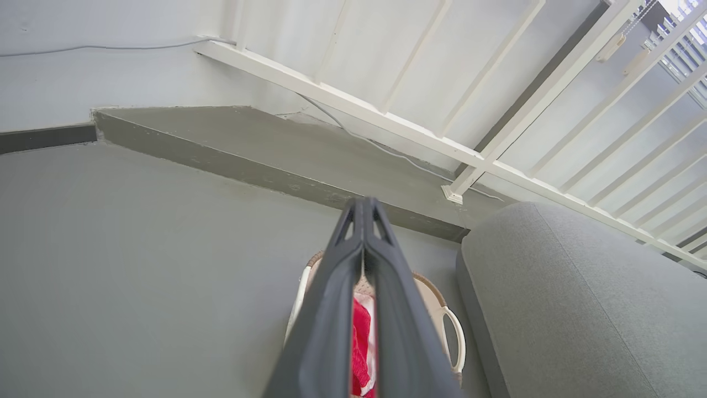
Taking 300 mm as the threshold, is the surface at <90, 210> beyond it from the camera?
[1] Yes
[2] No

1

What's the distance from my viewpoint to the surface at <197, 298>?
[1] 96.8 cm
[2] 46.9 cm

2

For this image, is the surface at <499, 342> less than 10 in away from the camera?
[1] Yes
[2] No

2

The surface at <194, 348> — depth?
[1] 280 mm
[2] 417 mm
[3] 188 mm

2

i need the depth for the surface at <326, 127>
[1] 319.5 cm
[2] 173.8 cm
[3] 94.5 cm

3

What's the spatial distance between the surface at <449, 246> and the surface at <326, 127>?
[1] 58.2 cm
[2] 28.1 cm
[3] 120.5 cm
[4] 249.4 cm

1

